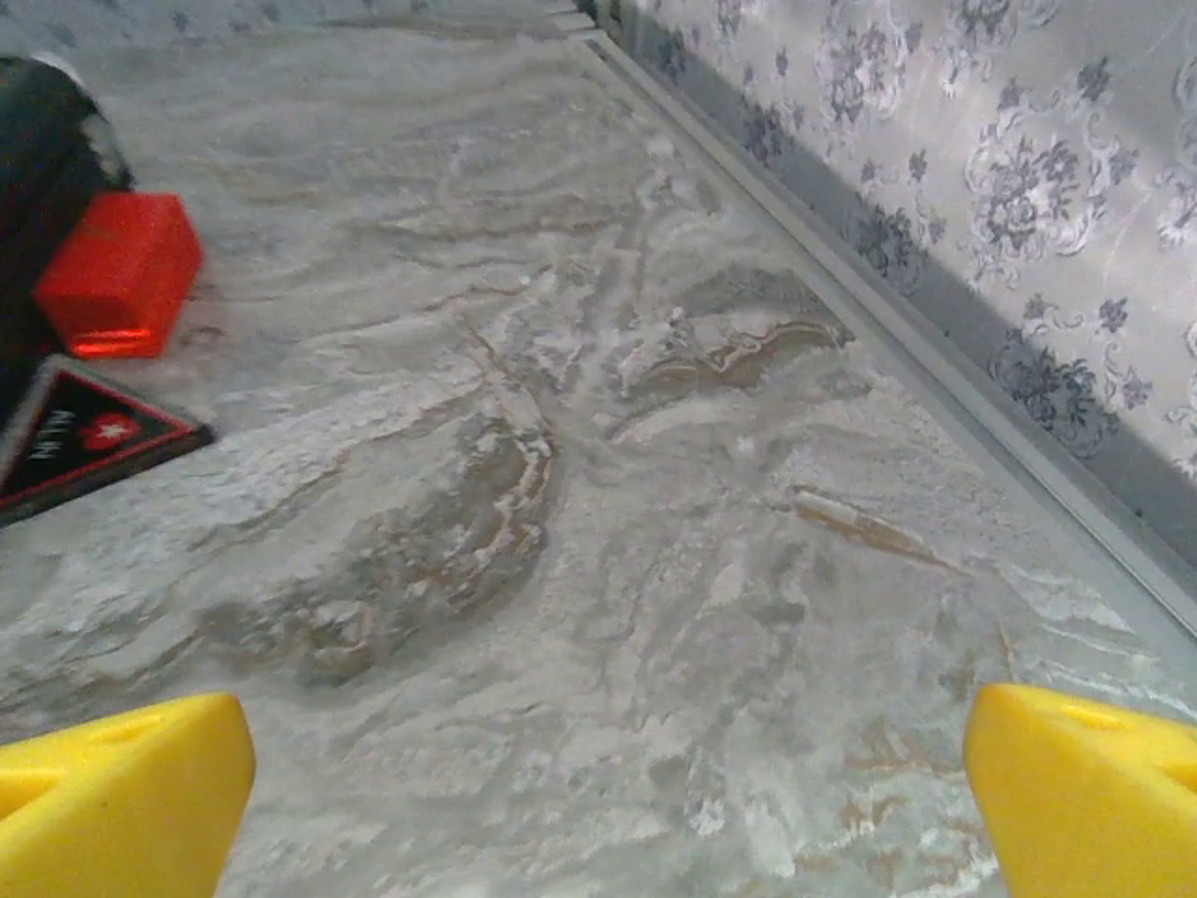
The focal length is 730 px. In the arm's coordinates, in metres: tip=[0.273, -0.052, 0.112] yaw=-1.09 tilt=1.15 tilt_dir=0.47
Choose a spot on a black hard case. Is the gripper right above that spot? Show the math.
Black hard case: at (38, 150)
Spot straight below the gripper: (600, 879)
Gap right in the image ~ -0.188 m
Gap up in the image ~ 0.204 m
Image right, in the arm's axes = (cos(yaw), sin(yaw)) = (cos(-1.09), sin(-1.09)) = (0.462, -0.887)
Image up, in the arm's axes = (-sin(yaw), cos(yaw)) = (0.887, 0.462)
Move = gap right * image right + gap up * image up = -0.188 * (0.462, -0.887) + 0.204 * (0.887, 0.462) = (0.094, 0.261) m
New position = tip + move = (0.273, -0.052) + (0.094, 0.261) = (0.367, 0.209) m
Distance to move = sqrt(0.094**2 + 0.261**2) = 0.277 m
Lined up (within 0.02 m)? 0.277 >= 0.02, so no
